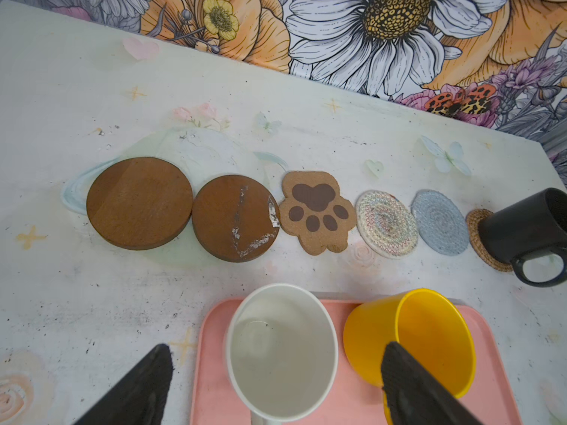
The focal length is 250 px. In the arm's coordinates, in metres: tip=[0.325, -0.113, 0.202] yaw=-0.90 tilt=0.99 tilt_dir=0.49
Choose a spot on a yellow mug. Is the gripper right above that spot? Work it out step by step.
Yellow mug: at (430, 329)
Going straight down, the gripper lands at: (226, 364)
Error right in the image ≈ 0.196 m
Error up in the image ≈ 0.026 m
Image right, in the arm's axes = (cos(yaw), sin(yaw)) = (cos(-0.90), sin(-0.90)) = (0.622, -0.783)
Image up, in the arm's axes = (-sin(yaw), cos(yaw)) = (0.783, 0.622)
Move = error right × image right + error up × image up = 0.196 × (0.622, -0.783) + 0.026 × (0.783, 0.622) = (0.142, -0.137) m
Goal = tip + move = (0.325, -0.113) + (0.142, -0.137) = (0.467, -0.250) m
Length of the move = √(0.142² + (-0.137)²) = 0.197 m
Lined up (within 0.02 m)? 0.197 ≥ 0.02, so no
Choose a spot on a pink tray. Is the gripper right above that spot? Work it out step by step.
Pink tray: at (215, 407)
Going straight down, the gripper lands at: (226, 364)
Error right in the image ≈ -0.007 m
Error up in the image ≈ -0.033 m
Image right, in the arm's axes = (cos(yaw), sin(yaw)) = (cos(-0.90), sin(-0.90)) = (0.622, -0.783)
Image up, in the arm's axes = (-sin(yaw), cos(yaw)) = (0.783, 0.622)
Move = error right × image right + error up × image up = -0.007 × (0.622, -0.783) + (-0.033) × (0.783, 0.622) = (-0.030, -0.015) m
Goal = tip + move = (0.325, -0.113) + (-0.030, -0.015) = (0.295, -0.128) m
Length of the move = √((-0.030)² + (-0.015)²) = 0.034 m
Lined up (within 0.02 m)? 0.034 ≥ 0.02, so no
